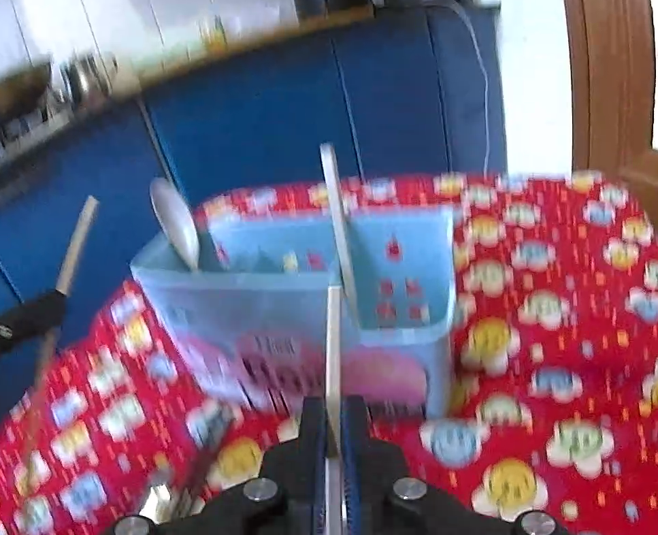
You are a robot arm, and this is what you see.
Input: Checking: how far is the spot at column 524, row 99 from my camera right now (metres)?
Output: 1.349 m
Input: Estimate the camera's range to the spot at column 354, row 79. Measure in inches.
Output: 38.3 in
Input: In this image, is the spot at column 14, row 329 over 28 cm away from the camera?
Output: nope
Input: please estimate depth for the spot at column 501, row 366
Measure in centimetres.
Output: 26.0 cm
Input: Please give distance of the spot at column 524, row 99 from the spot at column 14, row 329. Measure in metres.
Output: 1.624 m
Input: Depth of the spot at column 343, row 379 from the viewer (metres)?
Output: 0.230 m
